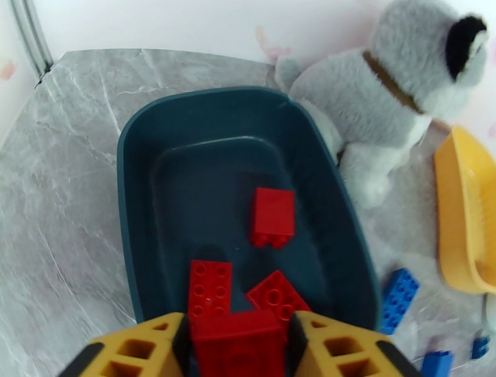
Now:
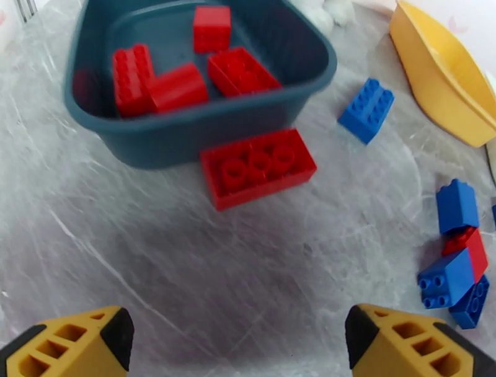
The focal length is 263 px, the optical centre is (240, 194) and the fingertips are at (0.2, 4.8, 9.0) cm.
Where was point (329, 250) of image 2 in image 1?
out of view
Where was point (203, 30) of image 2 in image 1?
[264, 238]
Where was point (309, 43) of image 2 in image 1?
[362, 286]
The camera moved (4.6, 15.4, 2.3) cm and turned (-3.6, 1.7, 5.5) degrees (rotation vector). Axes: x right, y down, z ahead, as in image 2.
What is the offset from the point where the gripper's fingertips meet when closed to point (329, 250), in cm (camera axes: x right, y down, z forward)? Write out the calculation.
In image 1: out of view, so can't triangulate
Estimated depth ≈ 15.8 cm
Right of the camera ≈ 5.7 cm
Down from the camera ≈ 3.6 cm
From the fingertips = (right, down, depth) - fingertips = (5.7, 3.6, 15.8) - (0.2, 4.8, 9.0) = (5.5, -1.2, 6.8) cm
If I closed now, would that point be between the fingertips? no
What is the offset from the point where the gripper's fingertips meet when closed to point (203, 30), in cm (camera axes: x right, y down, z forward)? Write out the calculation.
In image 1: (264, 238)
Lens distortion: too large to triangulate
Estimated depth ≈ 18.2 cm
Right of the camera ≈ -3.1 cm
Down from the camera ≈ -13.5 cm
From the fingertips = (right, down, depth) - fingertips = (-3.1, -13.5, 18.2) - (0.2, 4.8, 9.0) = (-3.3, -18.3, 9.2) cm
If I closed now, would that point be between the fingertips? no
